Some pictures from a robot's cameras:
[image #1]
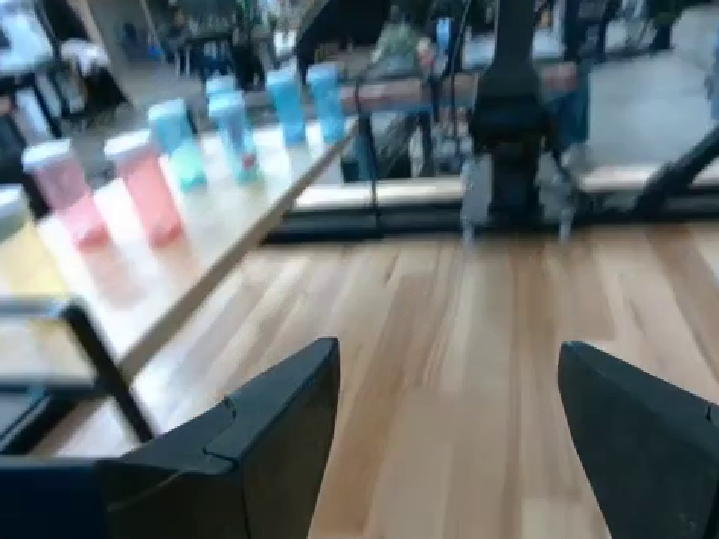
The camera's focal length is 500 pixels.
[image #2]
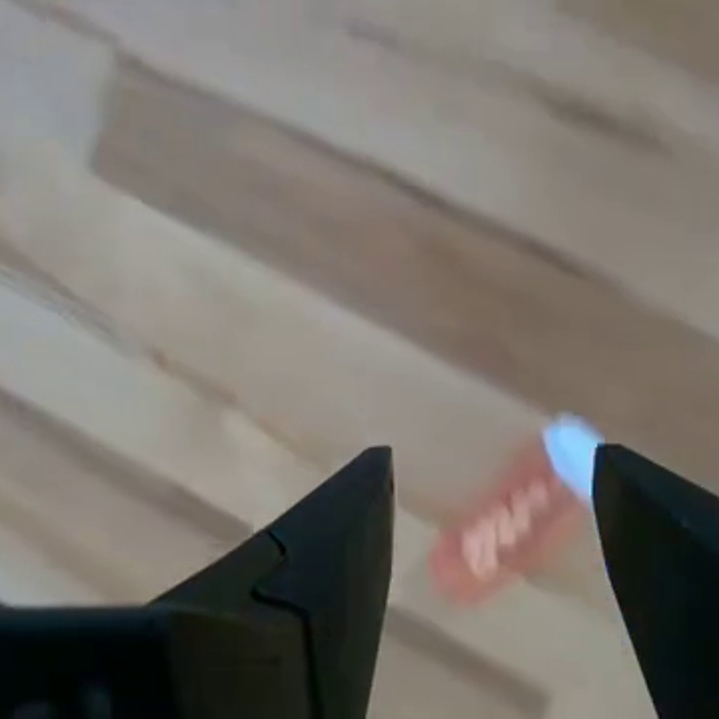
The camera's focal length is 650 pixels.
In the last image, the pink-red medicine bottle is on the right.
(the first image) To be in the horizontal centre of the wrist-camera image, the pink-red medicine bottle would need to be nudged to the right.
